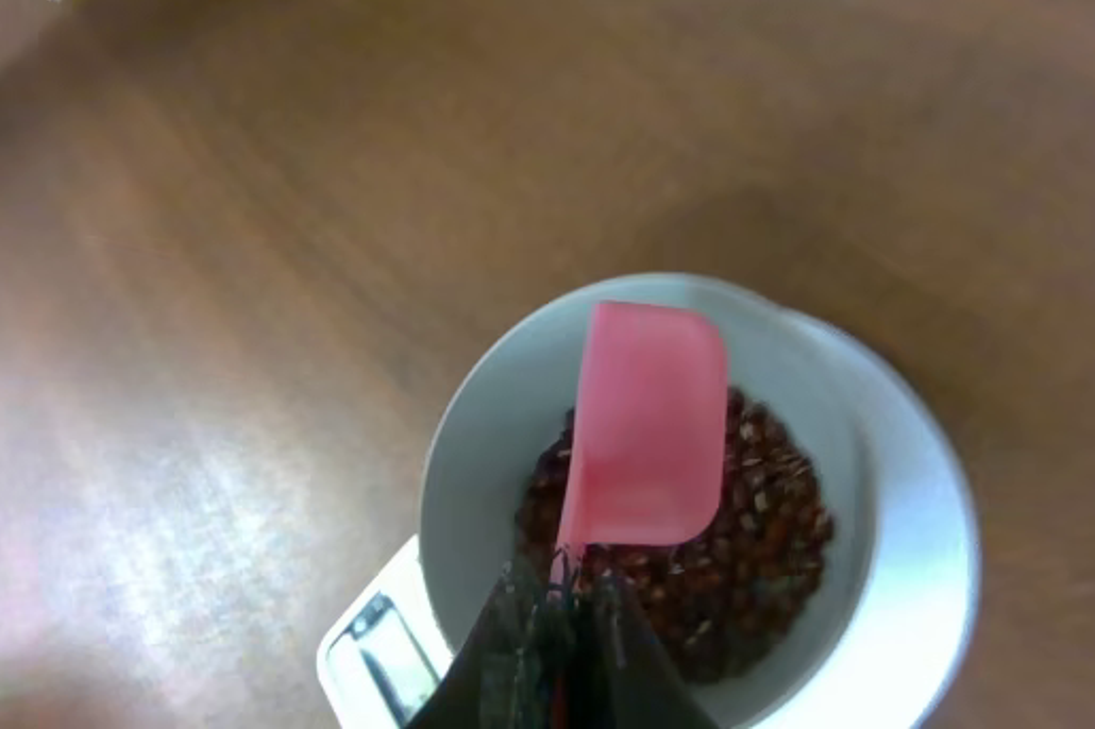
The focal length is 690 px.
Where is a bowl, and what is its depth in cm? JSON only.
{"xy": [513, 398], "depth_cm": 21.3}
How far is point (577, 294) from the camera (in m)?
0.20
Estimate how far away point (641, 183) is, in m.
0.32
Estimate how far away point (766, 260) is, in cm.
28.1
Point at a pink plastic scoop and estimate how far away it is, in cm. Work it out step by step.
Position in the image: (647, 466)
Opposite edges: (635, 542), (667, 308)
Size in the image = sqrt((667 - 635)^2 + (542 - 308)^2) = 236 px
True size: about 4.0 cm
Depth = focal length * true size / size in the image = 690 * 4.0 / 236 = 11.7 cm
